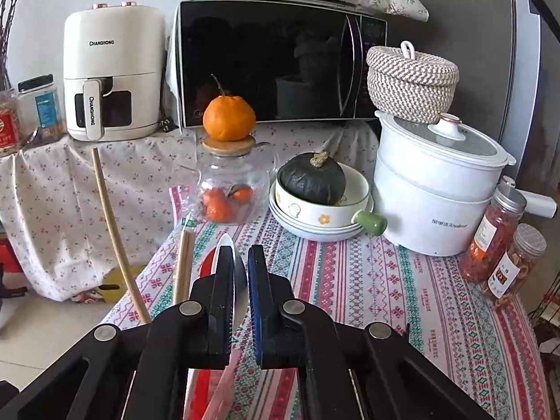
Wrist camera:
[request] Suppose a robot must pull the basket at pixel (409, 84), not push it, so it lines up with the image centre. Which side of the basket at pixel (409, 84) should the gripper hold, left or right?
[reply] left
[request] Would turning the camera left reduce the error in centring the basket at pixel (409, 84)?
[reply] no
